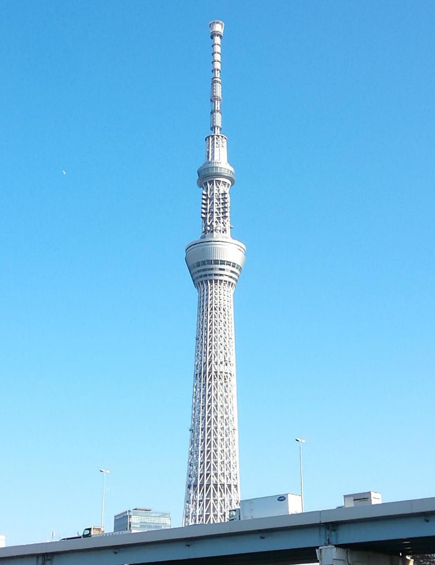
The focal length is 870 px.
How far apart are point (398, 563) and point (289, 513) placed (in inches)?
499

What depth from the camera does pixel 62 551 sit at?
258ft

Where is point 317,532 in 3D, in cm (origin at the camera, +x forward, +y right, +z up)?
(6452, 741, -1847)

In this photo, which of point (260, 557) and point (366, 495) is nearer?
point (366, 495)

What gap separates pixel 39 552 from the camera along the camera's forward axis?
80.0 meters

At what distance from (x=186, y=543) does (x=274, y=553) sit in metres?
7.75

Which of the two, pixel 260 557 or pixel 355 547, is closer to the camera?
pixel 355 547

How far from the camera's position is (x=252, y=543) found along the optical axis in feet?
223

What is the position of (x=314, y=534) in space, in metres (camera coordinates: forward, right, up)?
(64.65, 7.16, -18.67)

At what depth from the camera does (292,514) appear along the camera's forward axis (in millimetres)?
64908

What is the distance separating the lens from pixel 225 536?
69.6 metres

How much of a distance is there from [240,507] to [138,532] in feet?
29.8

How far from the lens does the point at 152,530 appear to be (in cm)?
7378

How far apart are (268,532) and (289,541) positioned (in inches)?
75.2

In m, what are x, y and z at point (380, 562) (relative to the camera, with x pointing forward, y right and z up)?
(70.62, 13.20, -22.68)

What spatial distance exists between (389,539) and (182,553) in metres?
18.8

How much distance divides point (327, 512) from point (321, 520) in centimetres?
70

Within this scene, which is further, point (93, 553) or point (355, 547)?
point (93, 553)

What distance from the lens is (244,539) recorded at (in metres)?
68.4

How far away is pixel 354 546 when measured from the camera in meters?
65.5

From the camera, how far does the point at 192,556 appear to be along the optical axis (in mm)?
71009
